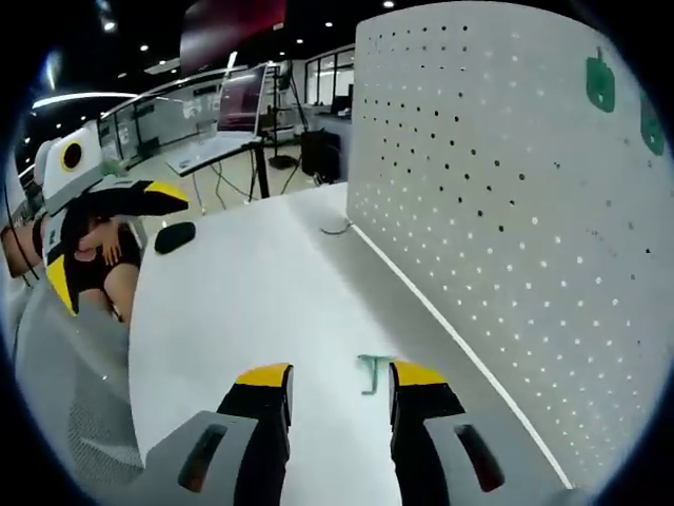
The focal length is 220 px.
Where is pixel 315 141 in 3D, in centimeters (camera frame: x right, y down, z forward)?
(-28.6, -136.2, 228.1)

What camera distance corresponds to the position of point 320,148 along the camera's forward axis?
2284mm

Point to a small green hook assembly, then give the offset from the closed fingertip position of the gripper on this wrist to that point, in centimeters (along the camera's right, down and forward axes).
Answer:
(374, 373), offset (2.5, 6.5, 8.6)

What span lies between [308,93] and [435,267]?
6204mm

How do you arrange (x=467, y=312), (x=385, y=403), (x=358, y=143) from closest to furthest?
(x=385, y=403), (x=467, y=312), (x=358, y=143)

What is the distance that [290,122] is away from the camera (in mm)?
3817

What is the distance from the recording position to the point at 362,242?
0.38 meters

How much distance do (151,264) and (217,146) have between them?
43.0 cm

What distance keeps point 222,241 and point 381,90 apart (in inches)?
14.18

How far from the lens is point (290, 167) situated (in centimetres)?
286.4

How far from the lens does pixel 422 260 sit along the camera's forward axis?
10.63 inches

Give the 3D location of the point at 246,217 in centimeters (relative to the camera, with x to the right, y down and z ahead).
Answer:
(-19.6, -9.0, 43.3)

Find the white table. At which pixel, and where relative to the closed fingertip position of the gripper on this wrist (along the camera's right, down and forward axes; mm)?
(242, 306), offset (-140, 5, 143)

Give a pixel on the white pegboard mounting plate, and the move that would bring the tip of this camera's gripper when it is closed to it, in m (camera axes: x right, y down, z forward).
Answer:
[506,190], offset (0.128, -0.115, 0.015)

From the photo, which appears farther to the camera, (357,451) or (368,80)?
(368,80)

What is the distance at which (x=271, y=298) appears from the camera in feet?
0.93

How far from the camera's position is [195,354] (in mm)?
209

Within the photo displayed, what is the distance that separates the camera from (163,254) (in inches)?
13.21

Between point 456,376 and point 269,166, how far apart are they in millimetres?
3308
